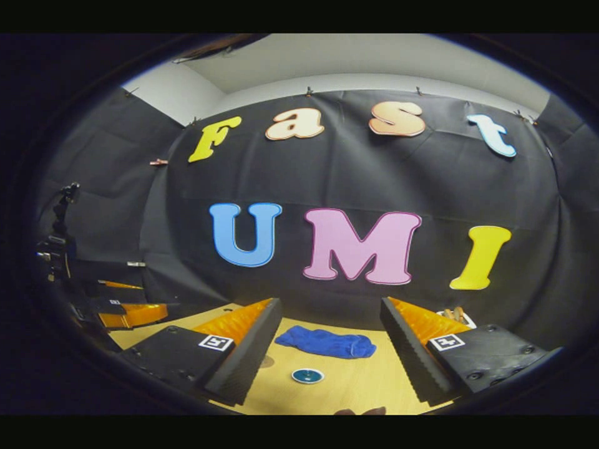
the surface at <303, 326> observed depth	689 mm
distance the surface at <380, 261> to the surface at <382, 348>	427 mm
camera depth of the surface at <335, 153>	591 mm
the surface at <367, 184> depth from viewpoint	563 mm
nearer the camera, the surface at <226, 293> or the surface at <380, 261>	the surface at <380, 261>
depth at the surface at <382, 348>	533 mm
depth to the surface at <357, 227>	583 mm
